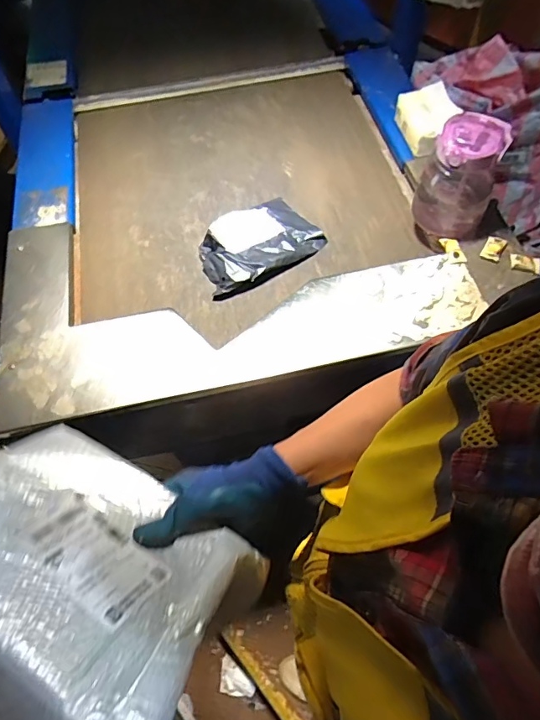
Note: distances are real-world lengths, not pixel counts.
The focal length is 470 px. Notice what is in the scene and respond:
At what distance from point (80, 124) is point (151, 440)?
2.263ft

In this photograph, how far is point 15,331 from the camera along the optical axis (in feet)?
2.391

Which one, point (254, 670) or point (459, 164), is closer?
point (459, 164)

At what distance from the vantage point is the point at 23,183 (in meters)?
0.874

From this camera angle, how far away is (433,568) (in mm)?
271

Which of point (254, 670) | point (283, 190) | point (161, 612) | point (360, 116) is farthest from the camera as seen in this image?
point (254, 670)

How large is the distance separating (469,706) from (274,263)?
666 millimetres

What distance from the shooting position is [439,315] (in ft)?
2.369

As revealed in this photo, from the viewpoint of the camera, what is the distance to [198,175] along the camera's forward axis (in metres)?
0.956

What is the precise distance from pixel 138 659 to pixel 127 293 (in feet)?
1.933

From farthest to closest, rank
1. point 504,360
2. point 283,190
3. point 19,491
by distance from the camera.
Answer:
1. point 283,190
2. point 19,491
3. point 504,360

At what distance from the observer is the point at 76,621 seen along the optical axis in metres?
0.368

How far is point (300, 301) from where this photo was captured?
73.5cm

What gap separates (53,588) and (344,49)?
49.61 inches

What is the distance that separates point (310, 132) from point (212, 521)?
32.48 inches

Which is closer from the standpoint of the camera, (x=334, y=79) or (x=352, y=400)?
(x=352, y=400)

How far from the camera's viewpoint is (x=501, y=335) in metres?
0.299

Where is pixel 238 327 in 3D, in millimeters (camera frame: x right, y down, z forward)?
(-51, -53, 767)

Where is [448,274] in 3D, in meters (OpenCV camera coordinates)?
(0.288, -0.138, 0.761)

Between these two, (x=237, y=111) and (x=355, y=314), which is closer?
(x=355, y=314)

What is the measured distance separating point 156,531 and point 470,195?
2.346 feet

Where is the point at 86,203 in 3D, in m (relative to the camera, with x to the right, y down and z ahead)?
(-0.350, -0.299, 0.893)

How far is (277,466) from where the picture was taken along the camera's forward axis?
48.5cm
